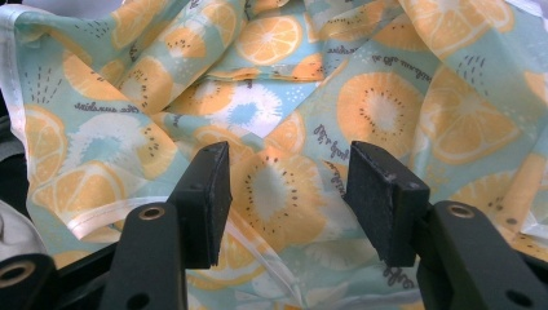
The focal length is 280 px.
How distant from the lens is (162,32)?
187 millimetres

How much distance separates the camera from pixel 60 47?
5.79 inches

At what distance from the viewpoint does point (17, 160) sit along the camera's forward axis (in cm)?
28.2

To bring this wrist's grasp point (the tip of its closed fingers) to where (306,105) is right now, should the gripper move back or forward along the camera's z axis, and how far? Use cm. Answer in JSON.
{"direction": "forward", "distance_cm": 3.6}

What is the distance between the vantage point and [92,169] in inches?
4.57

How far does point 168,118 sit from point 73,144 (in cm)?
4.3

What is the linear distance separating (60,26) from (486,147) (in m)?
0.200

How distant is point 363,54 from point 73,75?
15.3 cm

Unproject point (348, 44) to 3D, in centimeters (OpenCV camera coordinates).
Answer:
(4.3, -6.4, 16.2)

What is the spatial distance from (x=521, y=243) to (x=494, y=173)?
3.8 centimetres

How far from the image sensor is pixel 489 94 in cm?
9.5

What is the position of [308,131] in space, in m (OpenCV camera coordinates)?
(0.017, -0.012, 0.142)

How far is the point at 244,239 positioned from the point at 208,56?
13.5 cm

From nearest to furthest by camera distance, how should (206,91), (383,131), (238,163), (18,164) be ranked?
1. (238,163)
2. (383,131)
3. (206,91)
4. (18,164)

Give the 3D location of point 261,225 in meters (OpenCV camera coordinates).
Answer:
(-0.005, 0.027, 0.108)

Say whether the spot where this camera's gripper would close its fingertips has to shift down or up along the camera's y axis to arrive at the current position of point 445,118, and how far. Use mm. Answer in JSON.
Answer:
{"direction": "up", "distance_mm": 21}

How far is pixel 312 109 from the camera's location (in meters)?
0.146

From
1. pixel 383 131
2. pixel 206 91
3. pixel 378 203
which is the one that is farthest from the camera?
pixel 206 91

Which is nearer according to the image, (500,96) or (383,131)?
(500,96)

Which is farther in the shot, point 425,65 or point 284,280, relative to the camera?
point 425,65

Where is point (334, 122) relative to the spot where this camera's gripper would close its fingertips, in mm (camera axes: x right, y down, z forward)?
(21, -23, 27)

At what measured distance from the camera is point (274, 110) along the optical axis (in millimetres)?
173

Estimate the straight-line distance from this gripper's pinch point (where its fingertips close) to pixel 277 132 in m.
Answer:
0.040

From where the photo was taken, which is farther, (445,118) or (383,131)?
(383,131)

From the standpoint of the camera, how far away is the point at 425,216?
7.0 cm

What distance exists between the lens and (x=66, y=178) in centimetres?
9.6

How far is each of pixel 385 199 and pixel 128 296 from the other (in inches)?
2.41
